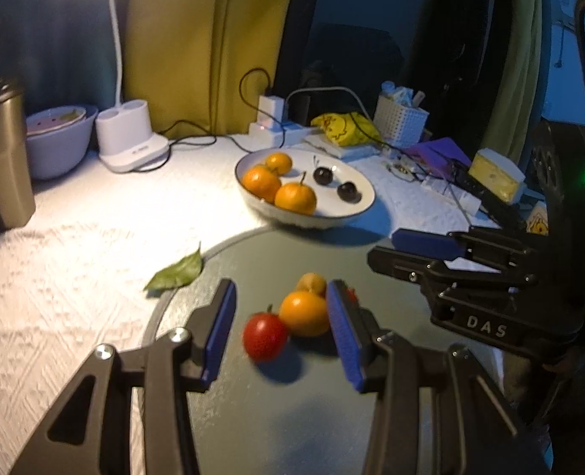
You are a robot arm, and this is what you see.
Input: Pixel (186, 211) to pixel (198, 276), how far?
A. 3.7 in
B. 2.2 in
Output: A. 3.7 in
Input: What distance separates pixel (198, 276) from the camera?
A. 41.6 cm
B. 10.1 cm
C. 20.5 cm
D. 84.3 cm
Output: C. 20.5 cm
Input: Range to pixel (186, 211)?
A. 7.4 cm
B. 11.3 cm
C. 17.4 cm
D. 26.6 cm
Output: D. 26.6 cm
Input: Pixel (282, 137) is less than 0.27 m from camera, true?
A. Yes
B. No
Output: B. No
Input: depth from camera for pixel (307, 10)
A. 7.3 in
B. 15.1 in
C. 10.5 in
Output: B. 15.1 in
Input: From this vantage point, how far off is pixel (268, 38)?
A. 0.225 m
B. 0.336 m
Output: B. 0.336 m
